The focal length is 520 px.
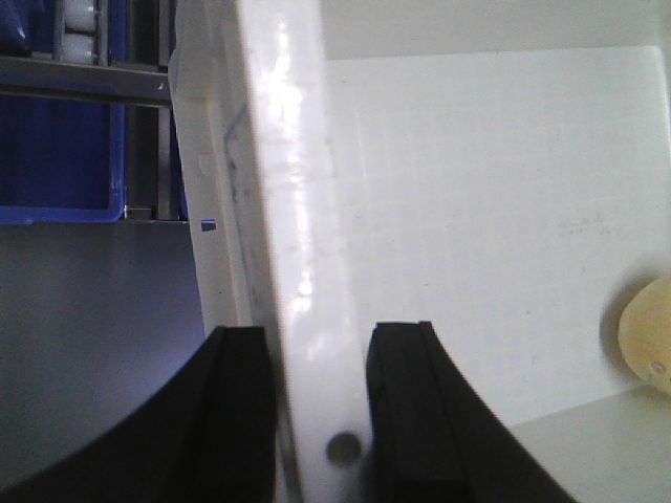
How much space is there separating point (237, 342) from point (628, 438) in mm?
329

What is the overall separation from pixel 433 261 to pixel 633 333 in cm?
15.6

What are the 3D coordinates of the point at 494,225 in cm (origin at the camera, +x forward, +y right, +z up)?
(35.8, 11.8, 0.3)

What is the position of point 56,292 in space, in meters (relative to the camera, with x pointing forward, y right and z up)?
(1.007, -0.517, -0.122)

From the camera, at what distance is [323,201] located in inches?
3.96

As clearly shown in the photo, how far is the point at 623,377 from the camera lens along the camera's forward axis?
0.385m

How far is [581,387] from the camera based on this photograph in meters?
0.376

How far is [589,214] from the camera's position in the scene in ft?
1.257

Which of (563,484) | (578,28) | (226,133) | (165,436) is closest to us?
(165,436)

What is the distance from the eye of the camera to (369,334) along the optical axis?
1.045ft

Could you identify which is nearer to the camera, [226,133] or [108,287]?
[226,133]

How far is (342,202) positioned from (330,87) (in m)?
0.070

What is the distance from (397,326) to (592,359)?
34.2 cm

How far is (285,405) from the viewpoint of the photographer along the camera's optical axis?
0.296ft

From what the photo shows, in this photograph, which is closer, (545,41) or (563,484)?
(563,484)

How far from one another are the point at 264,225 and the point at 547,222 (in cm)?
32.3

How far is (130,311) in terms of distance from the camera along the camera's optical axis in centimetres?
95.2

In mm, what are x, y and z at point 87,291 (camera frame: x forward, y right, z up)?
(1000, -453, -119)

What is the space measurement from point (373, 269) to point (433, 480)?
0.258m

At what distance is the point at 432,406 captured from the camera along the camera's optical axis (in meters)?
0.079

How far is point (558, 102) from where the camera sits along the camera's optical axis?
37.7cm

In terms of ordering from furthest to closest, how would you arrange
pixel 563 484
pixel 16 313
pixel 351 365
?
1. pixel 16 313
2. pixel 563 484
3. pixel 351 365

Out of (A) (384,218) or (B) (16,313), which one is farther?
(B) (16,313)
